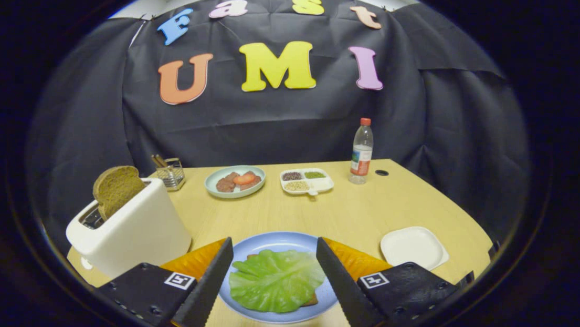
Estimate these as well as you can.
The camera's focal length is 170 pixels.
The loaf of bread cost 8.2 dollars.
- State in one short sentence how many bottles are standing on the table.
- There is one bottle on the table.
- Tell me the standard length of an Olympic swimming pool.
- 50 metres
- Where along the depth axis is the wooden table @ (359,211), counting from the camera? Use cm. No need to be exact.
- about 39 cm
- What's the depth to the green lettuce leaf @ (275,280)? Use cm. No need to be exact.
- about 18 cm
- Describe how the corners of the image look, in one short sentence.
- The corners are dark, with the scene framed in a rounded fisheye view.
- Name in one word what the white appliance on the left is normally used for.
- Toasting
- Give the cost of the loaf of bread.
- 8.2 dollars
